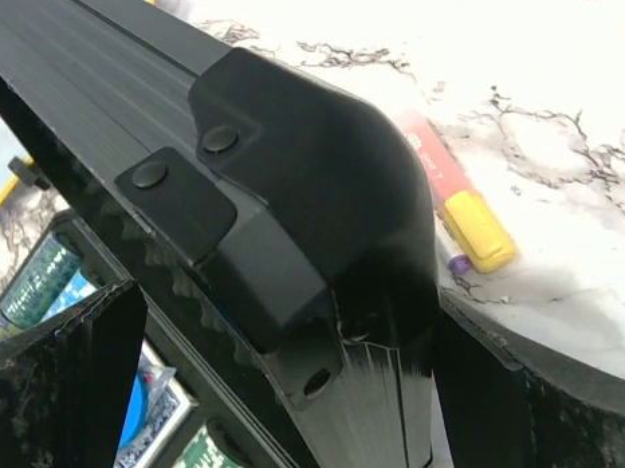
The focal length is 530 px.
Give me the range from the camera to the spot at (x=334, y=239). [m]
0.08 meters
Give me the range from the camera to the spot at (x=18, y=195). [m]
0.54 meters
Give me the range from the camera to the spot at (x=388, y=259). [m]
0.09 meters
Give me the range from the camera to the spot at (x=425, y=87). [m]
0.35 meters
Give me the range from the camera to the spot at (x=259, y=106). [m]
0.10 meters
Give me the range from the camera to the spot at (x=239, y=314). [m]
0.08 meters
